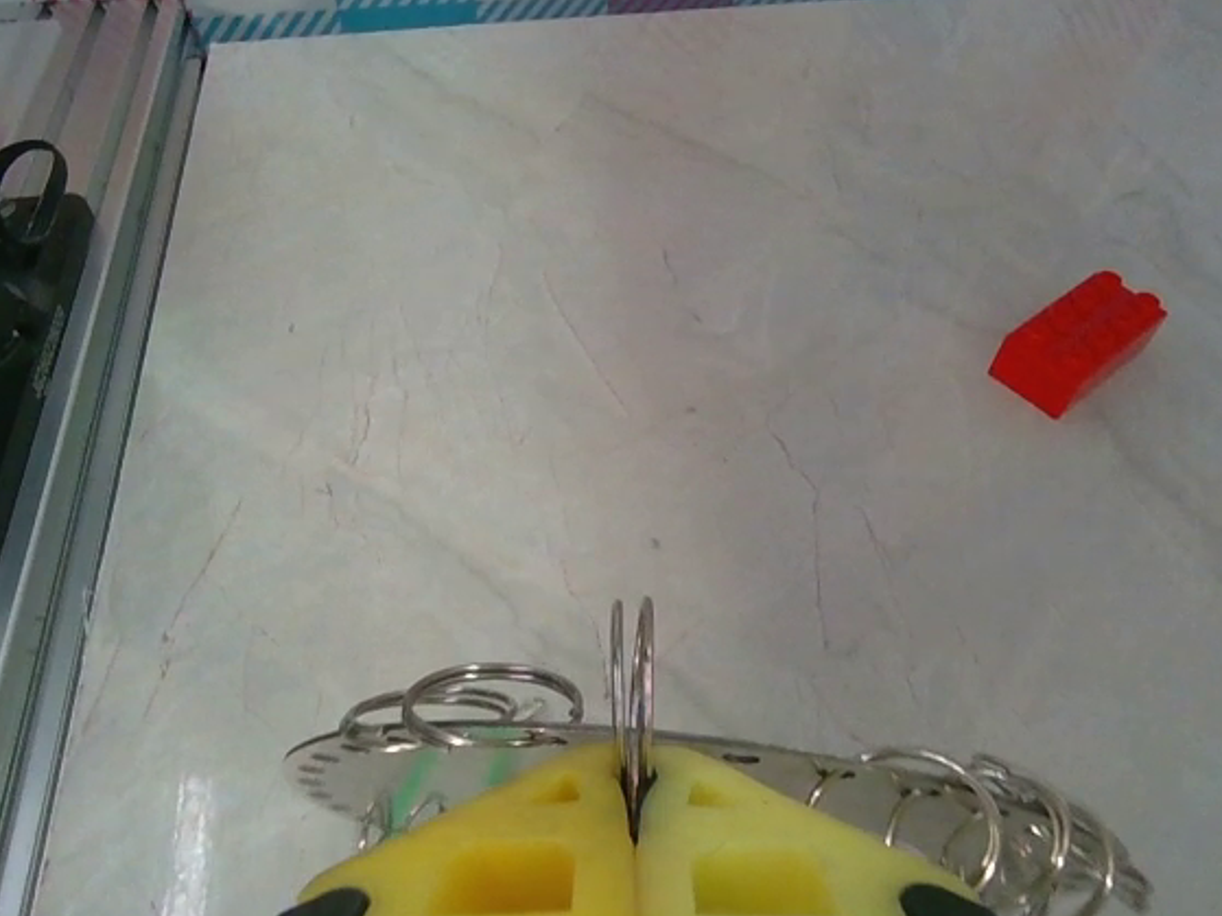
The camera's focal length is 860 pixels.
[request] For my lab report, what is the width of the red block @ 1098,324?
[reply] About 34 mm.
